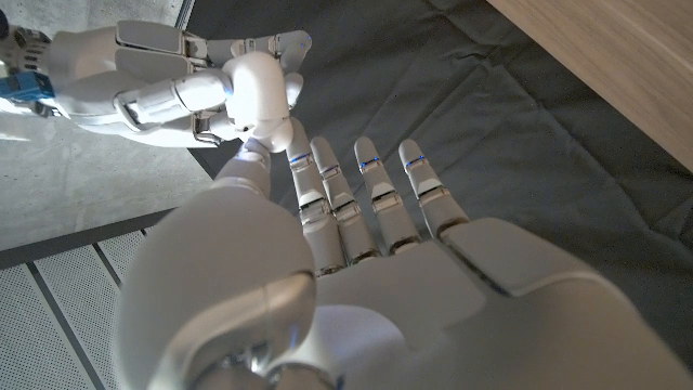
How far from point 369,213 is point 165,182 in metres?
1.224

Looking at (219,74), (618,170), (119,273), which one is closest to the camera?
(219,74)

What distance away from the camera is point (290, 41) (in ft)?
0.615

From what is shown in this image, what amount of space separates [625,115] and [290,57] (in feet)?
1.695

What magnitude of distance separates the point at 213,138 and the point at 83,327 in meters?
1.267

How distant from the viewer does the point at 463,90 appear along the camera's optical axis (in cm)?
47.9

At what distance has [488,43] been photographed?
1.450 feet

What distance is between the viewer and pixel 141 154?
1.085m

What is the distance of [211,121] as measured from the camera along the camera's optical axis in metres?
0.206

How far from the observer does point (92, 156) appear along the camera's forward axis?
0.940m

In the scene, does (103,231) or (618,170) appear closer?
(618,170)

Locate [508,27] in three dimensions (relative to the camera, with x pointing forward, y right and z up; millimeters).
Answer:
(423, 293, 280)

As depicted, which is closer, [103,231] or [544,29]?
[544,29]

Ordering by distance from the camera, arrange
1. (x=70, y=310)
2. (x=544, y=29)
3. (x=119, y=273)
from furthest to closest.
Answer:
(x=119, y=273), (x=70, y=310), (x=544, y=29)

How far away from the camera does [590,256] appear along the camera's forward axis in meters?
0.458

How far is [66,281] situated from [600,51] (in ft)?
5.564

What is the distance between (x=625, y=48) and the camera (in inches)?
10.84

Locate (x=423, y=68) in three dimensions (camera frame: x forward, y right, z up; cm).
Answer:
(50.1, 17.2, 25.3)

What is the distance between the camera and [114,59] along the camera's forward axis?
185 millimetres

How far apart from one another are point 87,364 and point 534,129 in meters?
1.527

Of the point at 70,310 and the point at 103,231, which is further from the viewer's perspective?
the point at 103,231

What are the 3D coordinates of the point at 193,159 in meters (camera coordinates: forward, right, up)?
(1.325, -0.814, 0.209)

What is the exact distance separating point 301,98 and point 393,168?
0.993 feet
